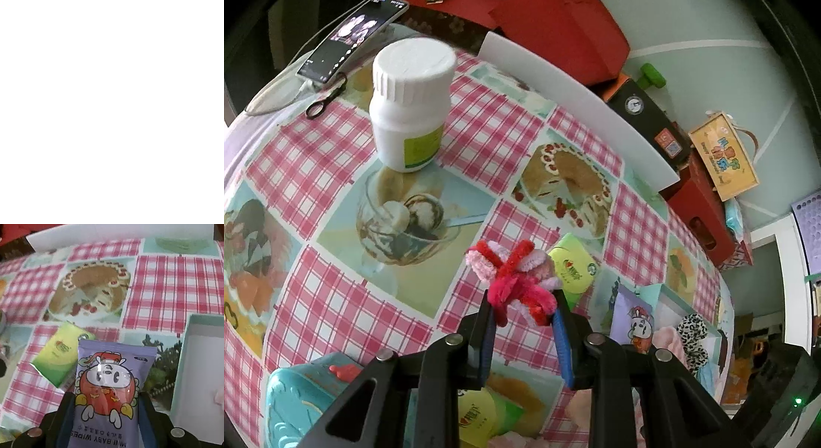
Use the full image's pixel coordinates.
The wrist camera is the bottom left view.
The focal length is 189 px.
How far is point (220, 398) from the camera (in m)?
0.133
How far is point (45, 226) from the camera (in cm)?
34.6
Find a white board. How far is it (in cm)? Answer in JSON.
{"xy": [118, 225], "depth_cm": 29.5}
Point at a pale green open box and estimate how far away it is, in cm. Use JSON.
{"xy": [180, 376], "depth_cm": 14.3}
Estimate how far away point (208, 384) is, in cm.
14.4
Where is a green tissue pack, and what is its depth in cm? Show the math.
Position in the image: (60, 358)
Endpoints: (46, 379), (85, 330)
Size in pixels = √((85 − 46)² + (379 − 330)²) = 63 px
True size ≈ 6.1 cm
Depth = focal length × true size ÷ size in pixels = 189 × 6.1 ÷ 63 = 18.3 cm
